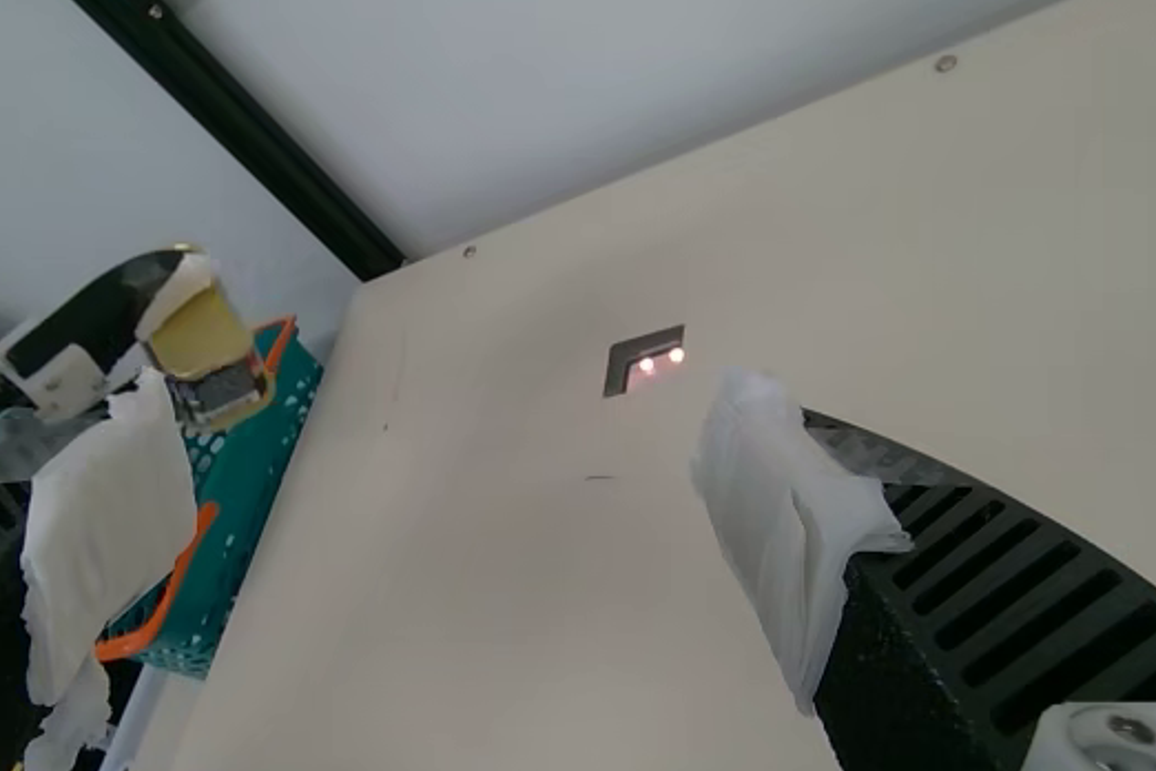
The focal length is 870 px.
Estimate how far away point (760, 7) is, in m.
0.67
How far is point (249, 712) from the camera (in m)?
0.68
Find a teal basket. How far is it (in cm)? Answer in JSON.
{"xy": [167, 630], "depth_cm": 77.8}
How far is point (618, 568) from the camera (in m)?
0.55
